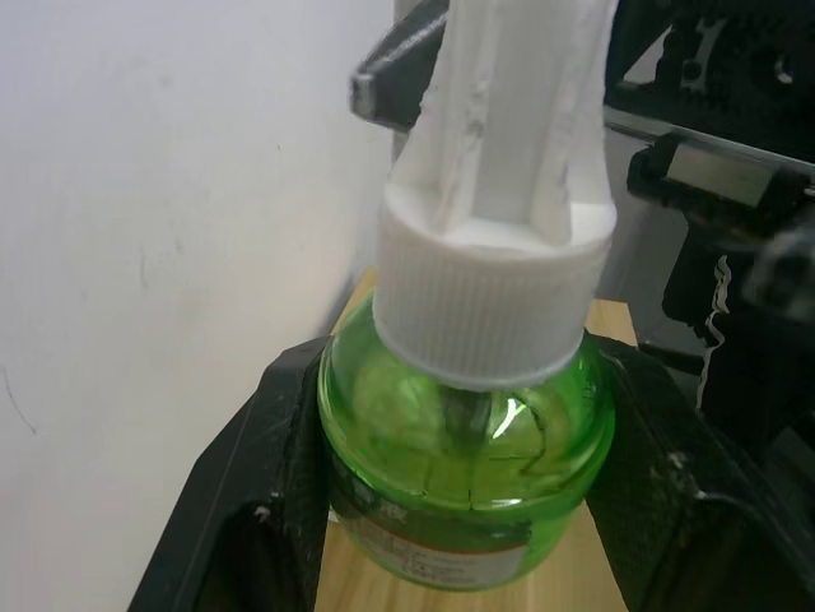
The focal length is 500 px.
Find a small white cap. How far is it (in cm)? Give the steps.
Pixel: (497, 226)
Edges: (388, 183), (610, 200)
Size in pixels = √((610 - 388)² + (200 - 183)²) = 223 px
True size ≈ 2.6 cm
Distance from the camera = focal length · true size / size in pixels = 500 · 2.6 / 223 = 5.8 cm
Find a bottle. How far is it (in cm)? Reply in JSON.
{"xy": [467, 411], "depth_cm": 6.1}
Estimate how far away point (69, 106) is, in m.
0.179
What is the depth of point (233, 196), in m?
0.298
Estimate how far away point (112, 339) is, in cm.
21.5
